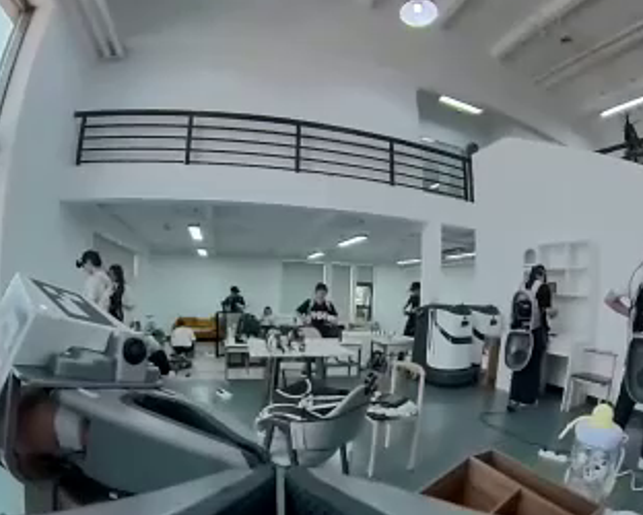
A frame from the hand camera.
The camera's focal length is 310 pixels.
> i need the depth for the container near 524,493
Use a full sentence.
Seen from the camera, the container near 524,493 lies at a depth of 0.30 m.
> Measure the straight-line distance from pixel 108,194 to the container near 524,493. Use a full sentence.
The Euclidean distance from pixel 108,194 to the container near 524,493 measures 4.29 m.
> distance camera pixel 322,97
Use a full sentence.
The range from the camera to pixel 322,97 is 4.37 m.
